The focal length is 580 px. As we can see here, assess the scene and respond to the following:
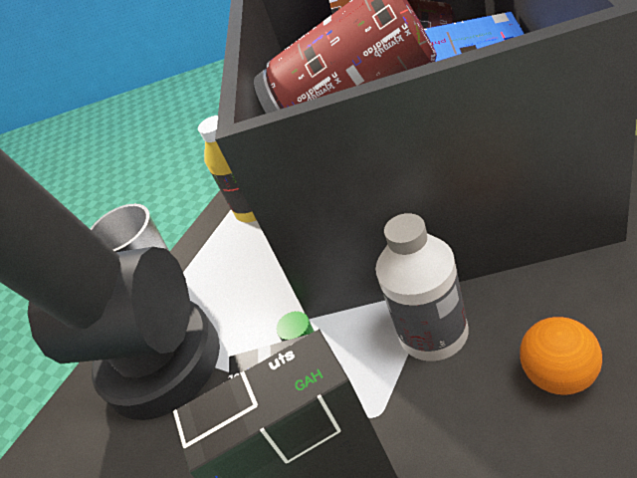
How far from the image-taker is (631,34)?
38.7cm

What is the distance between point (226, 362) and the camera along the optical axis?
562 millimetres

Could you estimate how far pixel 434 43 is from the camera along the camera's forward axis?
23.75 inches

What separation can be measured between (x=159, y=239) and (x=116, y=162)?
2333mm

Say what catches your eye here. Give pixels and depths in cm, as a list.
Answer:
- ball (560, 356): 40.9 cm
- jar (345, 54): 48.9 cm
- bottle (422, 290): 43.3 cm

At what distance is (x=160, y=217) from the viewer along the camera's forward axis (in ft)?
7.669

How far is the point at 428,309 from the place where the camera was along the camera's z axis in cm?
44.7

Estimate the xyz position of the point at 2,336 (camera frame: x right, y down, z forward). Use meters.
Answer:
(-1.146, 0.352, 2.114)

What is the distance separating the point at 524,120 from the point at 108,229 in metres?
0.419

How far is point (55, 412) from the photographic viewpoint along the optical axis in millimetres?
583

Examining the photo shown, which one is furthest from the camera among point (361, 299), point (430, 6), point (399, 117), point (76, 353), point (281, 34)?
point (281, 34)

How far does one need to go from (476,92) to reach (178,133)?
252.3 cm

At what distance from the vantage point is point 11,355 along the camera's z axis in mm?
2027

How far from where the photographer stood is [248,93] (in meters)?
0.508

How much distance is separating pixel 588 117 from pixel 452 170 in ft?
0.343

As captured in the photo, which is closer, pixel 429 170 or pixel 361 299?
pixel 429 170

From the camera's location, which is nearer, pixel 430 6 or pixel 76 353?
pixel 76 353

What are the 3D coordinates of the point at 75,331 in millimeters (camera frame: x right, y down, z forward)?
(-199, 75, 477)
